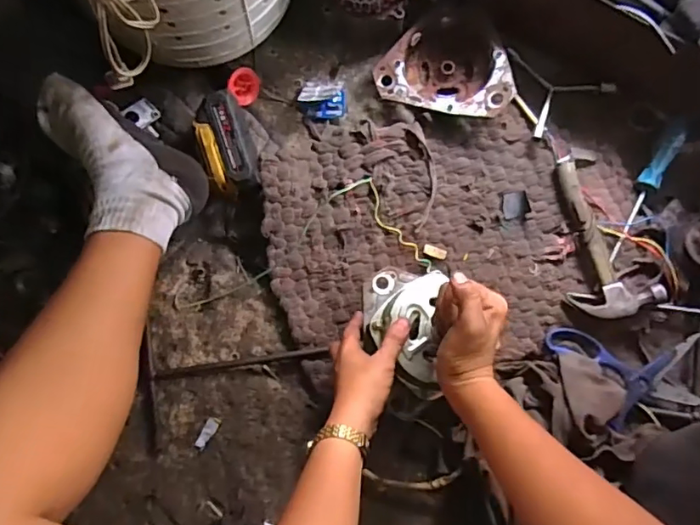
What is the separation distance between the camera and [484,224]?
0.67 m

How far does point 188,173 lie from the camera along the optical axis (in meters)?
0.58

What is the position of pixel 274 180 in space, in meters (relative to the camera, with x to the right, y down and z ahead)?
(-0.091, -0.099, 0.643)

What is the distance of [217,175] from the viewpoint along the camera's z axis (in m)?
0.61

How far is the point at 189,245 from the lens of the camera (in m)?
0.68

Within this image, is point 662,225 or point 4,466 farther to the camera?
point 662,225

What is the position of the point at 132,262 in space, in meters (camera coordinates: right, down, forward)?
(-0.203, 0.000, 0.498)

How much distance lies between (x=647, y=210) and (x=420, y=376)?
370 millimetres

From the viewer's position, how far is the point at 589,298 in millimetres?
661

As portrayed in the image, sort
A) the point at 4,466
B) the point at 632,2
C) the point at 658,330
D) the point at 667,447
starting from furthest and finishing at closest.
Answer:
the point at 658,330, the point at 632,2, the point at 667,447, the point at 4,466

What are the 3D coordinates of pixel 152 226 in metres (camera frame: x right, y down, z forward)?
(-0.202, -0.037, 0.543)

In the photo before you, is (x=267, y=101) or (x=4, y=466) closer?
(x=4, y=466)

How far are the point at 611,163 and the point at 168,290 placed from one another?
1.932 ft

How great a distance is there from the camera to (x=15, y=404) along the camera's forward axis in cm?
37.7

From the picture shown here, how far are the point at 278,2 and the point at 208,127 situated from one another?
17.3 centimetres

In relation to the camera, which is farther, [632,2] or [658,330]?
[658,330]

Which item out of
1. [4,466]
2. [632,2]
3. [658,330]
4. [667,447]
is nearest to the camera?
[4,466]

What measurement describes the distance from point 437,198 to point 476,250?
0.08m

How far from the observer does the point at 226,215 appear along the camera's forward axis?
65.7 cm

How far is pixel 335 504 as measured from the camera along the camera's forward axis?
1.351 feet

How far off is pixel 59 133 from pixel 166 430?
366 millimetres

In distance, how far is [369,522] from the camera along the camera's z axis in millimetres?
651

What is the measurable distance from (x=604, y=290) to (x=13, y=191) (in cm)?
69.6
